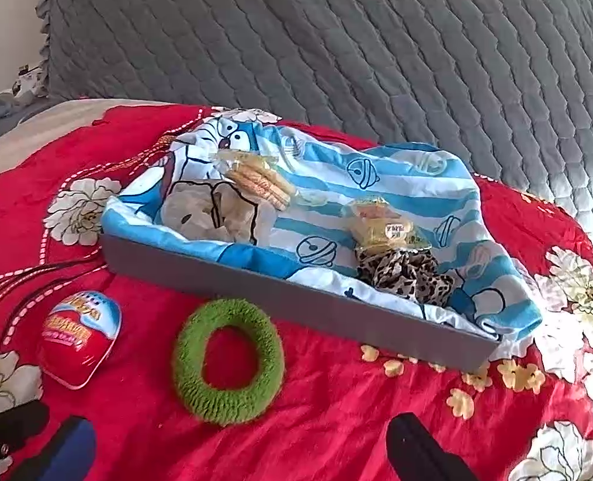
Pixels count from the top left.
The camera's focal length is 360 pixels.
How much is the distance from the leopard-print scrunchie at (402, 271) to the point at (195, 307) in inches? Answer in a sentence.
My estimate is 5.8 in.
At which pixel can you see the grey tray, and how far away, in inches?
(305, 297), 8.9 in
If you measured from the camera, would the grey quilted headboard at (364, 24) or the point at (521, 433) be closer? Answer in a sentence.
The closer one is the point at (521, 433).
Can you tell how far the red egg-shaped toy pack is from the camera in inches? Tell me briefly.
Approximately 6.8 in.
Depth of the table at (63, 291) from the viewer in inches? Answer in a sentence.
I don't see any table in this image.
